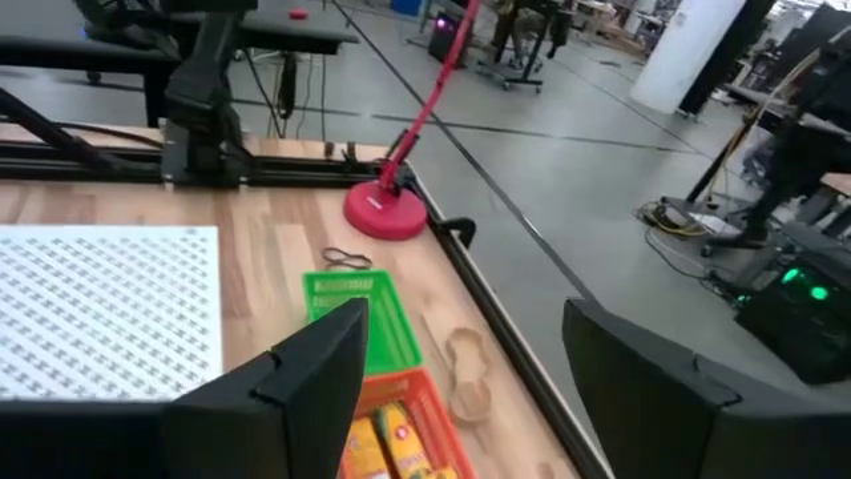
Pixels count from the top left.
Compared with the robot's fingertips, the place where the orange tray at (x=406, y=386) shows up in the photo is lower.
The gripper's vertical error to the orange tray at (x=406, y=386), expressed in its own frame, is 10 inches down.
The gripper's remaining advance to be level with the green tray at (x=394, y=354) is 14 inches.
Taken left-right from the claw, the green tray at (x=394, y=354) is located 2 inches left.
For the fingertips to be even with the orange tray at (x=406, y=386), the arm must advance 11 inches.
